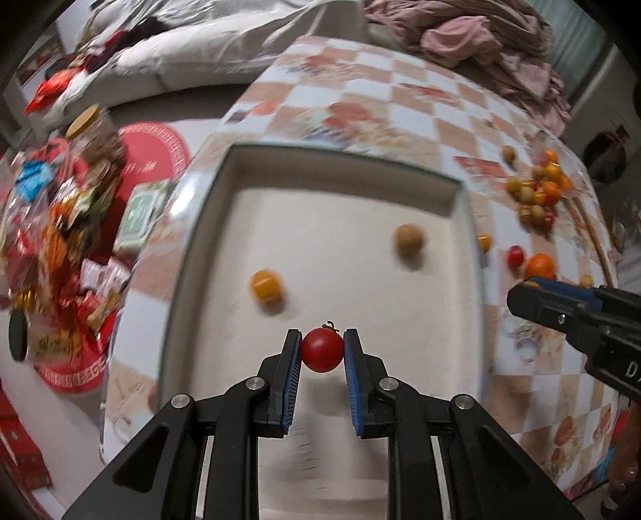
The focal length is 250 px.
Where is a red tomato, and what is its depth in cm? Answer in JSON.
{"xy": [321, 347], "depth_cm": 10.9}
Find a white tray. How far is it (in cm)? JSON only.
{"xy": [317, 217], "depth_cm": 19.5}
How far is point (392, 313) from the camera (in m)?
0.17
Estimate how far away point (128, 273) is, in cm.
31.2
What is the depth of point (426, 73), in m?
0.32
